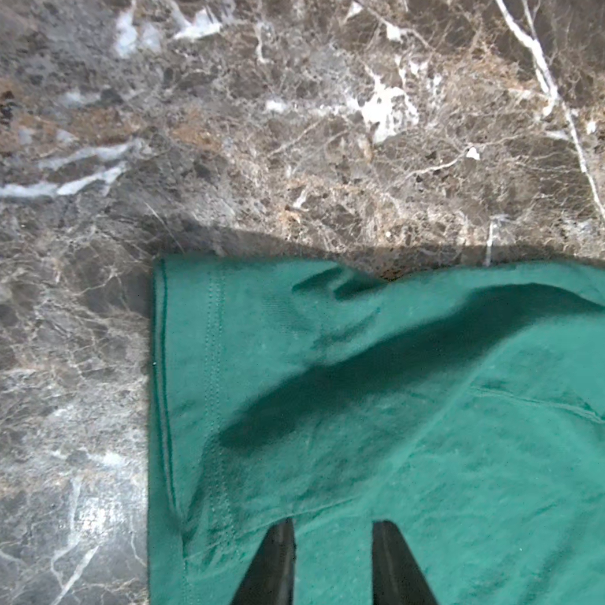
The cloth at (545,411), left of the hand or right of it? Answer in JSON.
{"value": "right"}
What's the camera depth reading for the cloth at (545,411)? In centimeters, please. Answer in JSON.
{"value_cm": 27.6}
